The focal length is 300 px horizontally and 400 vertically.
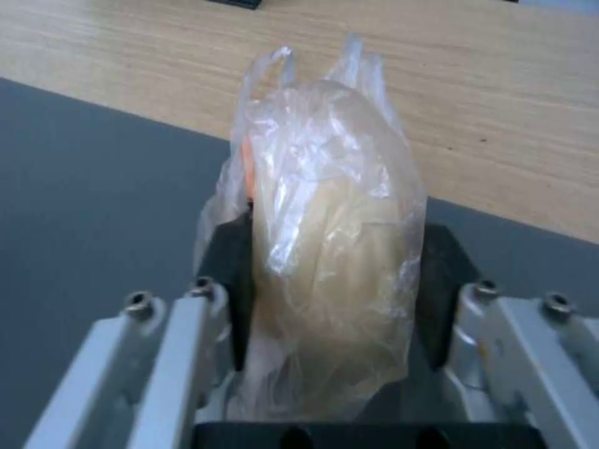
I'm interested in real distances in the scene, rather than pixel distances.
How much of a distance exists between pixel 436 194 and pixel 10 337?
0.177 meters

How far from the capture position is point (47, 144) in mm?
157

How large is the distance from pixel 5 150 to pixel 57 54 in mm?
82

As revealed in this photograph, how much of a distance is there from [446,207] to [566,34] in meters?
0.224

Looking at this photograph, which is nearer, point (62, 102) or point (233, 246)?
point (233, 246)

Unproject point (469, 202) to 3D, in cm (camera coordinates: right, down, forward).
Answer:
(8.1, -0.8, 14.6)

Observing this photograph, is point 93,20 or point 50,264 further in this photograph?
point 93,20

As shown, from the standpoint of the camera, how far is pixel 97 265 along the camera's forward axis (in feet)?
0.394

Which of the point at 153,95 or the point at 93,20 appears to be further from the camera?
the point at 93,20

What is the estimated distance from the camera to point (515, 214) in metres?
0.144

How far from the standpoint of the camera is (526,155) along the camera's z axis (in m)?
0.169

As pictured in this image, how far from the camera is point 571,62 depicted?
0.755 feet

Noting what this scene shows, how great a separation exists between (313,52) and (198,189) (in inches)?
4.97

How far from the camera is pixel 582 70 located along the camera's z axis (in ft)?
0.733

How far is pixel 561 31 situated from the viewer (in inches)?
10.23

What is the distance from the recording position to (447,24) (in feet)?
0.853

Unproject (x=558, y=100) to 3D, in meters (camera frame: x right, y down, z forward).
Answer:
(0.170, -0.061, 0.201)
